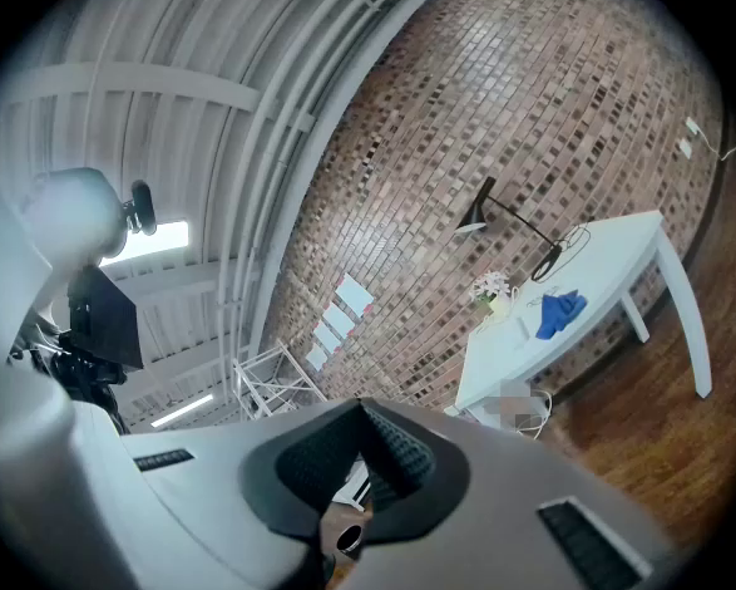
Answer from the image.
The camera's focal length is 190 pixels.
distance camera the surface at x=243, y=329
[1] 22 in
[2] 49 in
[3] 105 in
3

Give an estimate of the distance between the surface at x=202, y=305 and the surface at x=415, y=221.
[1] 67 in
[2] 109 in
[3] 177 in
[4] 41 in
2

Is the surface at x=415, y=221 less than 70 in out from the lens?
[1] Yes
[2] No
1

